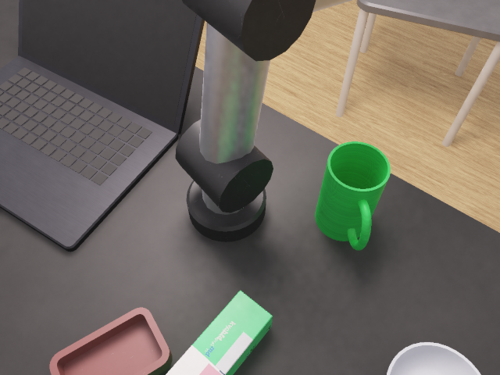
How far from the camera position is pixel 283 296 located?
1.723ft

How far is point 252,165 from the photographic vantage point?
46.8cm

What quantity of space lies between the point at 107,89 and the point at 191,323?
0.380m

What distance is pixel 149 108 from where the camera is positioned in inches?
25.88

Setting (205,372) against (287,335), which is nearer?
(205,372)

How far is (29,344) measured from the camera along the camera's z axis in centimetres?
49.3

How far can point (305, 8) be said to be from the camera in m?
0.354

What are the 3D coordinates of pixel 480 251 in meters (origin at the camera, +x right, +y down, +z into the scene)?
(0.288, 0.079, 0.559)

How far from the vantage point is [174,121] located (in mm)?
645

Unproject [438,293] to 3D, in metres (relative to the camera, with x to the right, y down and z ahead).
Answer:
(0.222, 0.125, 0.528)

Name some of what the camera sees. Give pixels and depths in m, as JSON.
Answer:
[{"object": "tray", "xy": [117, 349], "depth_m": 0.488}]

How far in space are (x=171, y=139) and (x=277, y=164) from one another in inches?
6.16

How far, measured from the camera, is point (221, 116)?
42.1 cm

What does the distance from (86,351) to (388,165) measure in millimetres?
386

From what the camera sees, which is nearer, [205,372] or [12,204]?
[205,372]

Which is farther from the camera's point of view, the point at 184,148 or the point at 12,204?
the point at 12,204

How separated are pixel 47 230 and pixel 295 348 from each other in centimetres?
33.4

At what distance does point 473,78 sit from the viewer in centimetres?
174.2
